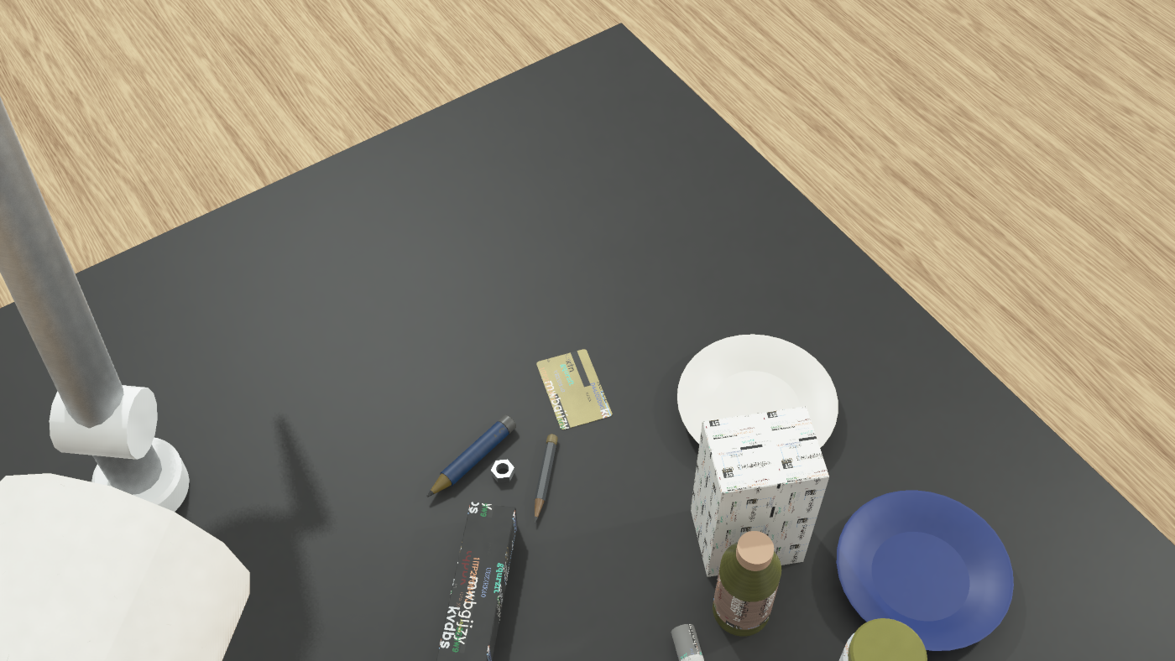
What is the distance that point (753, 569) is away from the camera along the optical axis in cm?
102.6

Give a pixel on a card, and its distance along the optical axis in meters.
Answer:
(573, 389), 1.265 meters

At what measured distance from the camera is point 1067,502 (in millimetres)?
1189

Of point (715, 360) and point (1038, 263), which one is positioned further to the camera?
point (1038, 263)

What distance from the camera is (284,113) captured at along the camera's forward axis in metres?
2.71

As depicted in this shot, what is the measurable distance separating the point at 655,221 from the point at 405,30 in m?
1.65

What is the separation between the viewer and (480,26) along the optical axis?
288.1 cm

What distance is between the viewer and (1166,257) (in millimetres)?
2470

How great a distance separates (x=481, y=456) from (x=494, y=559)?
124 mm

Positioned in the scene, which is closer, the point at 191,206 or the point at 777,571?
the point at 777,571

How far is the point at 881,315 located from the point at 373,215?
22.31 inches

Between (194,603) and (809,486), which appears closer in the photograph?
(194,603)

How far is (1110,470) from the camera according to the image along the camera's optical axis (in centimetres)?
218.7

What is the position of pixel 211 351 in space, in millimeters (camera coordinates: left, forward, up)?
(388, 1295, -22)

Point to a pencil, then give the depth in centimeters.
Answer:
(545, 474), 119.7 centimeters

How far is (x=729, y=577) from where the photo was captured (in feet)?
3.43

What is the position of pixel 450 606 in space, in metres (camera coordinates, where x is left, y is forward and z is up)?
(0.119, 1.090, -0.240)

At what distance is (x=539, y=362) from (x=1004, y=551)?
482mm

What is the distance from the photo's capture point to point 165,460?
46.41 inches
